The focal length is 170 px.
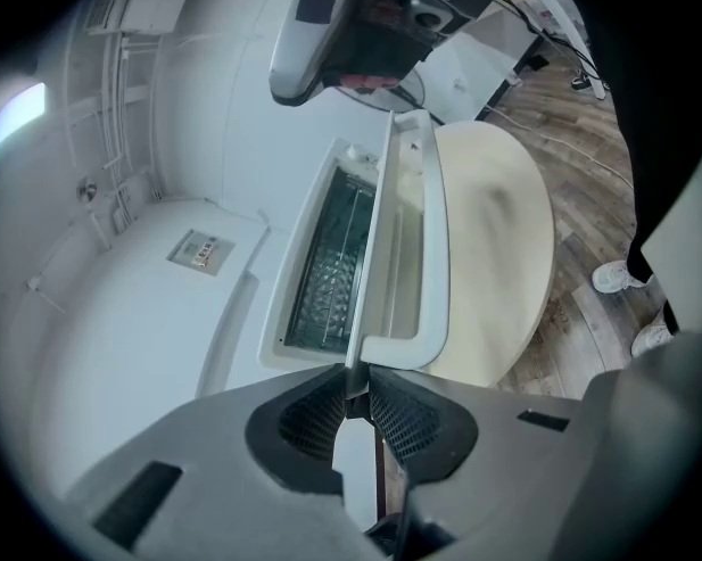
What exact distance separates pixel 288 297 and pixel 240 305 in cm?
147.8

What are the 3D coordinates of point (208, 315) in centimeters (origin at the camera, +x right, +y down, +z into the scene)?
(-110.3, 27.7, 110.2)

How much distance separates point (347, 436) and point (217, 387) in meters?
1.01

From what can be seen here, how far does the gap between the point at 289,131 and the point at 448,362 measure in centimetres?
183.3

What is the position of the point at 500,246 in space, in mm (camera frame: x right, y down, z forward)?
(239, -54, 221)

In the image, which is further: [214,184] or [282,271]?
[214,184]

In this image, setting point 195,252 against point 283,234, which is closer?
point 195,252

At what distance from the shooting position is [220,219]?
5.256ft

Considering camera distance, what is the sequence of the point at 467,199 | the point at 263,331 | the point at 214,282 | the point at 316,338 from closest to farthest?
the point at 263,331, the point at 316,338, the point at 467,199, the point at 214,282

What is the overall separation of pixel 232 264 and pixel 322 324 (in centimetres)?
160.1

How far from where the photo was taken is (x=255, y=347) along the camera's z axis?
4.047 ft

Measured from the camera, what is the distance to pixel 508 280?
0.20 meters

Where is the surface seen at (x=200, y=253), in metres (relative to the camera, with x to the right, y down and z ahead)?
(-1.427, -0.256, 1.321)

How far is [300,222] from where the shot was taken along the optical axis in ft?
0.73

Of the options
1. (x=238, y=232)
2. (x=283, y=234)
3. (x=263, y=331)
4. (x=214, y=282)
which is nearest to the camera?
(x=263, y=331)

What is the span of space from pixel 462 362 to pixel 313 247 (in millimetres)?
292

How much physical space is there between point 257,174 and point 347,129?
96.6 centimetres

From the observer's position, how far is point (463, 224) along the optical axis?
0.952 feet

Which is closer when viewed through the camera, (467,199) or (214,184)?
(467,199)

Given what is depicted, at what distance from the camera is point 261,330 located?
52.34 inches

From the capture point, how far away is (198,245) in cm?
134.5

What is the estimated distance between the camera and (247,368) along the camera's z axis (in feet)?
3.67

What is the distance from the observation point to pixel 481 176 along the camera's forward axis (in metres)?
0.26
